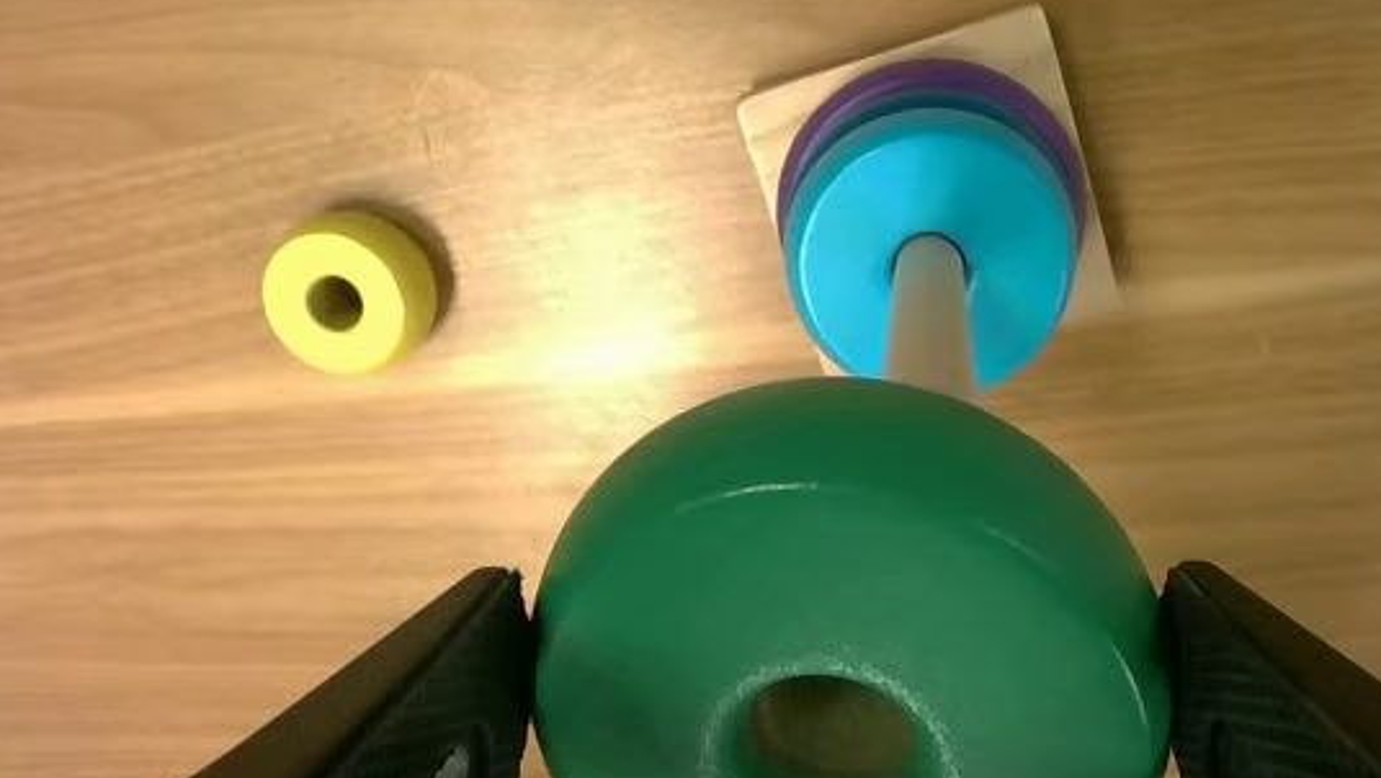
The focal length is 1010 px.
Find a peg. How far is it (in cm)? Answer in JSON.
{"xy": [931, 328], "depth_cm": 16.9}
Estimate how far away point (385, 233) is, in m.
0.29
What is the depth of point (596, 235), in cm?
30.0
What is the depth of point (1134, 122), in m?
0.28
